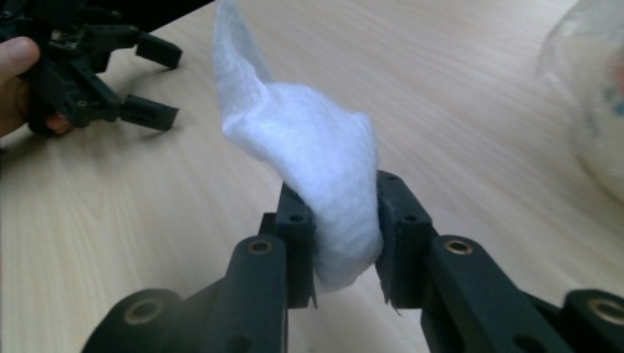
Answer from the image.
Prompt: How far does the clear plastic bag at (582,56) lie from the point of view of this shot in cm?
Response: 15.9

